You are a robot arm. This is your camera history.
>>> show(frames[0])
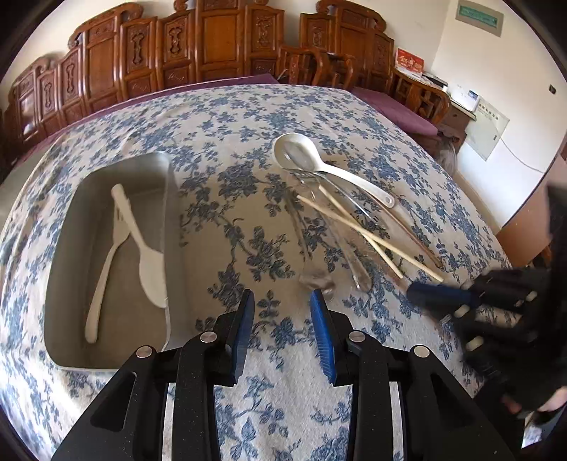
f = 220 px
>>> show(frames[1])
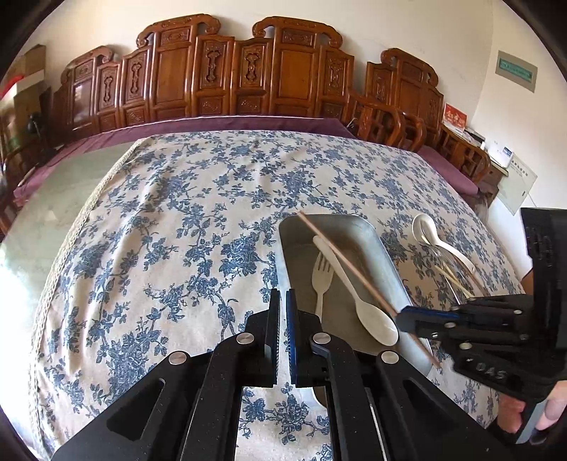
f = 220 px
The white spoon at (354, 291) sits 24 cm from the camera.
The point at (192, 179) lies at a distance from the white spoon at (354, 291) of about 34 cm.
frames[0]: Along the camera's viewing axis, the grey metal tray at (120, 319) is 14 cm out.
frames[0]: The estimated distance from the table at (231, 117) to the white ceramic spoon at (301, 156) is 20 cm.
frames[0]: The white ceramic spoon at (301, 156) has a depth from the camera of 27 cm.
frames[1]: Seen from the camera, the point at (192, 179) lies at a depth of 38 cm.
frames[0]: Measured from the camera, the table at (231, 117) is 36 cm away.
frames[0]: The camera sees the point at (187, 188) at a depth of 24 cm.
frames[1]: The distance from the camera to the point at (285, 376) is 18 cm.
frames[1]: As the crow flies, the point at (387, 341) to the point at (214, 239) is 25 cm.
